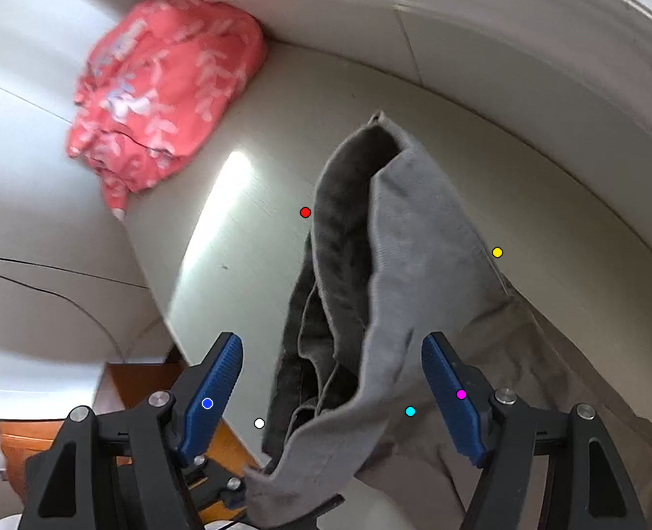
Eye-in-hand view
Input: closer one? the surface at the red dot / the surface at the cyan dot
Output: The surface at the cyan dot.
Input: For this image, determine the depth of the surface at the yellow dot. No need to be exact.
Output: 212 millimeters.
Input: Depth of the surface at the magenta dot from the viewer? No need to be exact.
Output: 73 millimeters.
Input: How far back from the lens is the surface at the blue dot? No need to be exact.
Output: 76 millimeters.
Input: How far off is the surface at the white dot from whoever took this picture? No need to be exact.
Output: 282 millimeters.
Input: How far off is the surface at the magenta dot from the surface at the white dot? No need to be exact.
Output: 270 millimeters.
